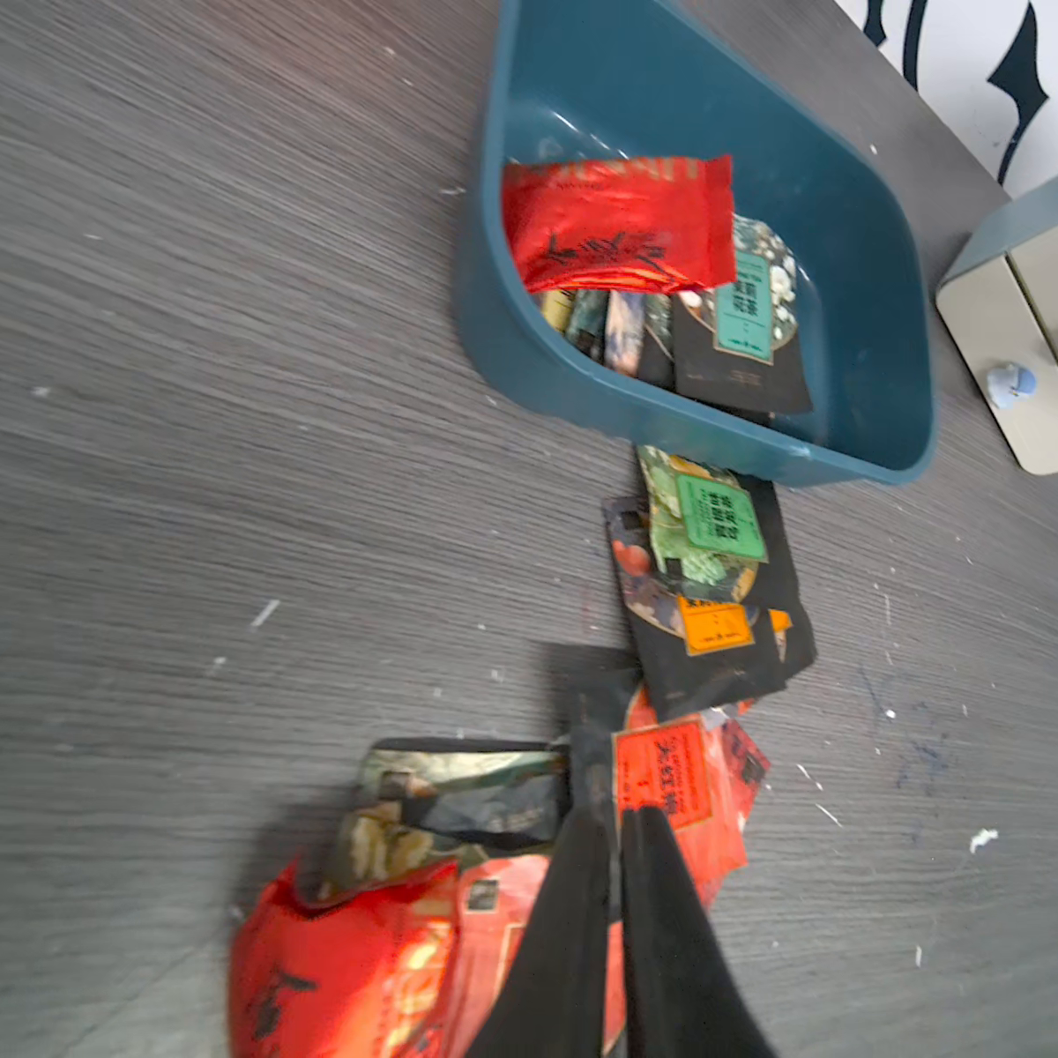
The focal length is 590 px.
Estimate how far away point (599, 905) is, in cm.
7.3
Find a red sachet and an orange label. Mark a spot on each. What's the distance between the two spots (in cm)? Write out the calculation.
Red sachet: pixel (610, 226), depth ≈ 23.1 cm
Orange label: pixel (657, 755), depth ≈ 23.1 cm
Difference in the image plane ≈ 19.4 cm
Depth difference = 23.1 − 23.1 = 0.0 cm
Straight-line distance = √(difference in the image plane² + depth difference²) = √(19.4² + 0.0²) = 19.4 cm
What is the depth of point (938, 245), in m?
0.492
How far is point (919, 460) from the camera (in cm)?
28.3
